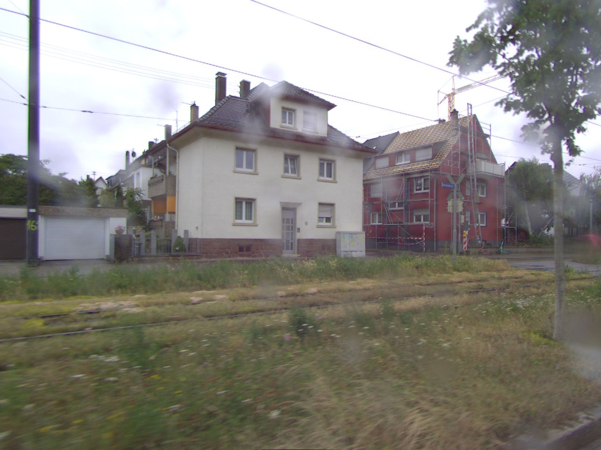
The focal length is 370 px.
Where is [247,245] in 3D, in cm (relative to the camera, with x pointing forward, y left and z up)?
(2093, 298, -112)

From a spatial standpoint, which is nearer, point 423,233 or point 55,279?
point 55,279

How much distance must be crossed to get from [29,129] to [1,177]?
40.3 feet

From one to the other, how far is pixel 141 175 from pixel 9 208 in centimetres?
1058

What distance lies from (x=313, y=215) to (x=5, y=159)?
21508 mm

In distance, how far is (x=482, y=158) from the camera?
36.3 m

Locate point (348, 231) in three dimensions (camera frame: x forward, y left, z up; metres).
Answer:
(23.75, -3.08, -0.42)

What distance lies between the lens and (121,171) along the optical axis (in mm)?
48637

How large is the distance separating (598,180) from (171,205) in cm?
4750

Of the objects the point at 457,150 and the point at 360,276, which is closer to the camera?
the point at 360,276

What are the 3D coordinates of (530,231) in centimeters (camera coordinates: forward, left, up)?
(3766, -2344, -62)

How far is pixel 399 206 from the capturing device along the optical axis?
34.5m

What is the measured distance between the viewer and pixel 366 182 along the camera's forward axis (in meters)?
38.1

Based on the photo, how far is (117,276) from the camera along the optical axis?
9.34 metres

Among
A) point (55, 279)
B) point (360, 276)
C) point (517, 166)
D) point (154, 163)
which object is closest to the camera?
point (55, 279)

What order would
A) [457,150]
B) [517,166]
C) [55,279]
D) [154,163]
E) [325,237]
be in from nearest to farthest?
1. [55,279]
2. [325,237]
3. [154,163]
4. [457,150]
5. [517,166]

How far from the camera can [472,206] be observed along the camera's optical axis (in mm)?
34895

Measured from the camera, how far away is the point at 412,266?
1463cm

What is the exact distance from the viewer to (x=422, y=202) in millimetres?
32701

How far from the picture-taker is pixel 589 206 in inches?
1688

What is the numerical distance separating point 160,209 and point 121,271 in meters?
17.1

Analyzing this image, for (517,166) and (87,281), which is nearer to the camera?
(87,281)

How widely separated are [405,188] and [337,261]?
74.1 ft
